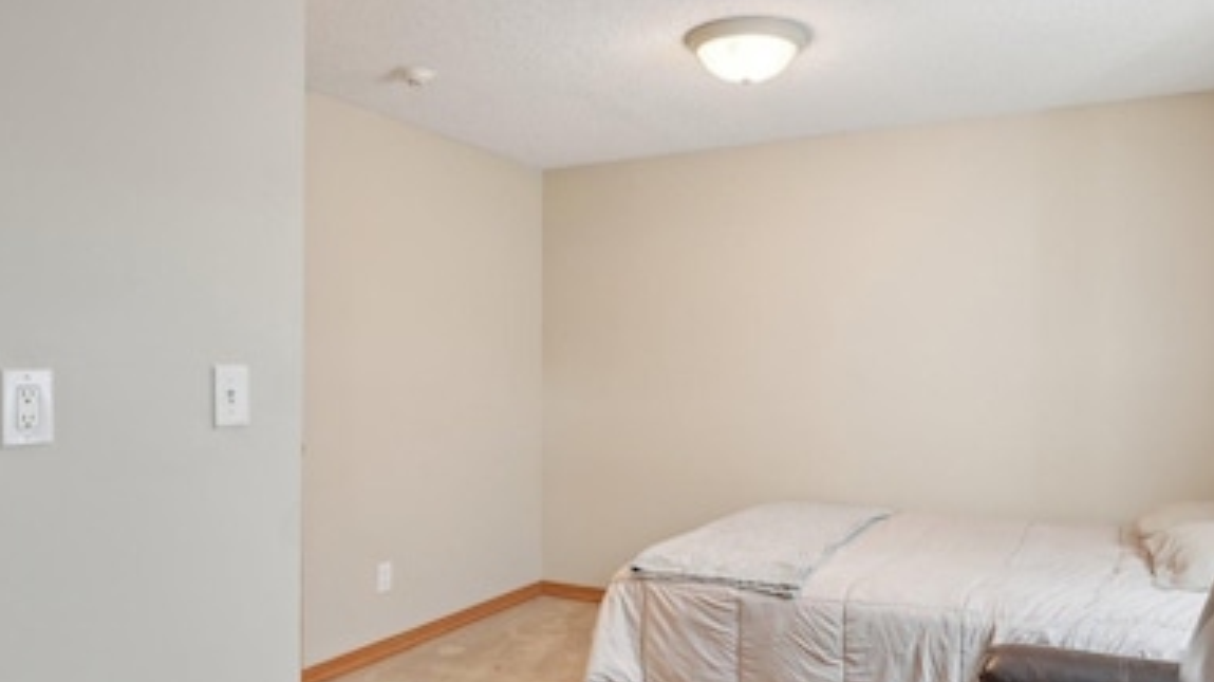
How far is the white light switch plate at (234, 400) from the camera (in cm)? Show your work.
Edges: (232, 364), (232, 428)
True size: about 13.2 cm
Apparent size = 428 - 364 = 64 px
Focal length: about 900 px
Distance from the camera = focal length * true size / apparent size = 900 * 13.2 / 64 = 185.6 cm
